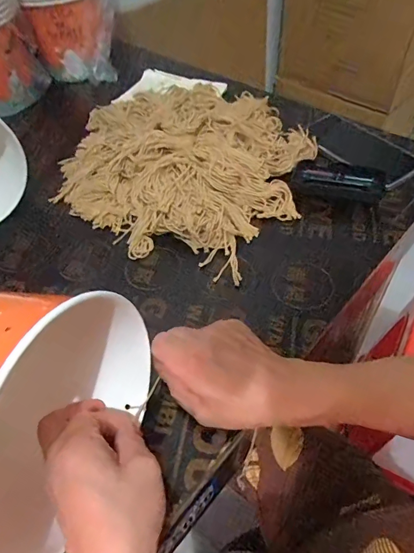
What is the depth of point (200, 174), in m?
0.499
